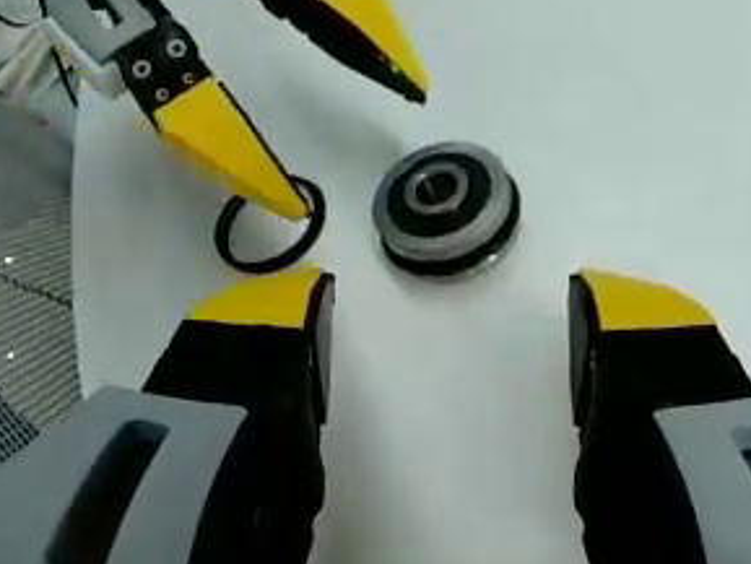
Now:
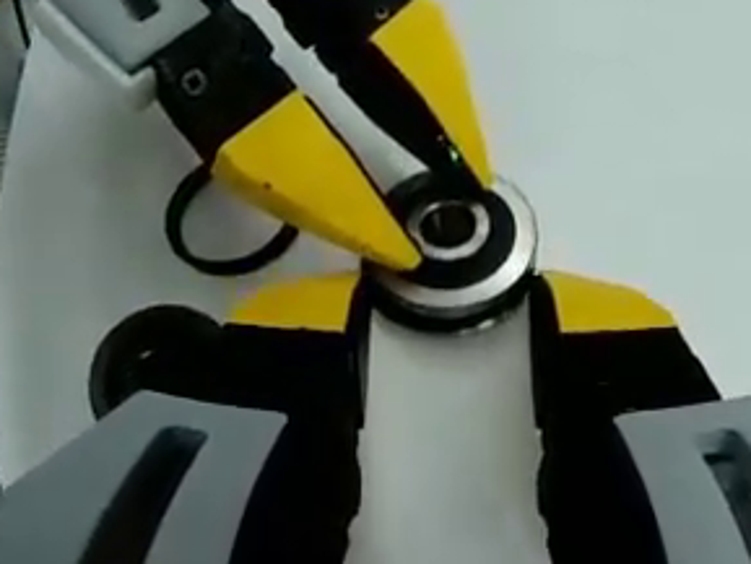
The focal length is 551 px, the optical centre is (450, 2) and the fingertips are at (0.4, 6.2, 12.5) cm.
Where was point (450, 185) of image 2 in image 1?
[436, 155]
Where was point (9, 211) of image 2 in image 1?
[81, 255]
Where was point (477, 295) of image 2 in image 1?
[464, 238]
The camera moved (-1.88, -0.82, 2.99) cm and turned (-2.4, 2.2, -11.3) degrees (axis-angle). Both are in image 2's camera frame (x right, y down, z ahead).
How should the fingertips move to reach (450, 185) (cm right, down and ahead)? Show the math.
Same point in image 1: (436, 155)
Lens distortion: small
Corrected for the turn = (436, 155) rotated by (2.4, -2.2, 11.3) degrees = (388, 123)
Parallax in x = 388 - 450 = -62 px
Pixels from centre = 388 - 450 = -62 px
Depth = (focal length * move right - pixels from centre * move ahead) / parallax = (551 * (-1.88) - (-62) * 2.99) / (-62) = (-1035.88 - (-185.38)) / (-62) = -850.5 / (-62) = 13.7 cm
Right of the camera ~ 0.0 cm
Down from the camera ~ 4.8 cm
Offset = (right, down, depth) - fingertips = (0.0, 4.8, 13.7) - (0.4, 6.2, 12.5) = (-0.4, -1.4, 1.2) cm
Is that point where the fingertips would close? maybe
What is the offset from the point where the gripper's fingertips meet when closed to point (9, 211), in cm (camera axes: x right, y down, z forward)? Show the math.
Same point in image 1: (81, 255)
Lens distortion: too large to triangulate
Depth ~ 14.1 cm
Right of the camera ~ -16.0 cm
Down from the camera ~ 7.6 cm
Offset = (right, down, depth) - fingertips = (-16.0, 7.6, 14.1) - (0.4, 6.2, 12.5) = (-16.4, 1.4, 1.6) cm
Is that point where the fingertips would close? no
